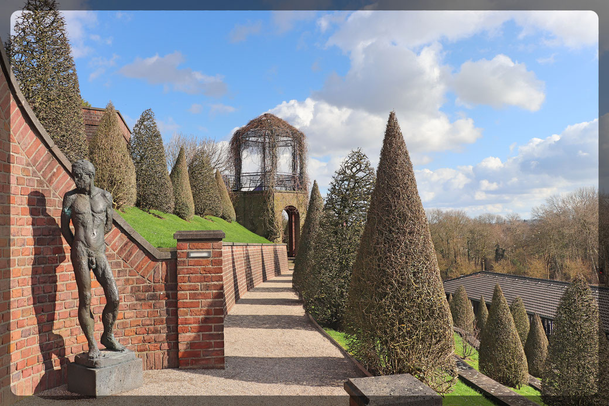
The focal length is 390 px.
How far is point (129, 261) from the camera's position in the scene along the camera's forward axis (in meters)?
5.30

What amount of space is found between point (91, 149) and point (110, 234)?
7.73 metres

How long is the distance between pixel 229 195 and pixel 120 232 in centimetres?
2595

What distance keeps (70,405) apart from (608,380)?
38.3 feet

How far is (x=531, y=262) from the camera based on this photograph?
116ft

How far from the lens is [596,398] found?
384 inches

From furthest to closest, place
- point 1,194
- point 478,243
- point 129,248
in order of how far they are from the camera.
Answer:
1. point 478,243
2. point 129,248
3. point 1,194

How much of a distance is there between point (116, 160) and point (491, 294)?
24232 mm

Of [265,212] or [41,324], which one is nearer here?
[41,324]

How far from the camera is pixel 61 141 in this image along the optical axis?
32.1ft

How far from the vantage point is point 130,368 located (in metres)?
4.71

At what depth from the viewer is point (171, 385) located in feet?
15.8

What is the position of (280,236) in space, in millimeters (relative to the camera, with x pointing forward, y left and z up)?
(30000, 1848, -2646)

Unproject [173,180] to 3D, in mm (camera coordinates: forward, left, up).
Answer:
(17125, 5820, 1016)

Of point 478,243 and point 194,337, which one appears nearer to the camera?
point 194,337

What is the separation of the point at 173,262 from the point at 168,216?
10365 mm

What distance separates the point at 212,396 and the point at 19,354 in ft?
7.04

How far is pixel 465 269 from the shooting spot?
40.4 meters

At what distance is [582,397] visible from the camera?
9766mm

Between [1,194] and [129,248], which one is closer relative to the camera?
[1,194]

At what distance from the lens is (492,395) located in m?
6.55

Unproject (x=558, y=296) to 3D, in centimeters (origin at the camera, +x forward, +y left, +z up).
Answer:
(2206, -1454, -533)

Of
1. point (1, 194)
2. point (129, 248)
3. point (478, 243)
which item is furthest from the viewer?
point (478, 243)
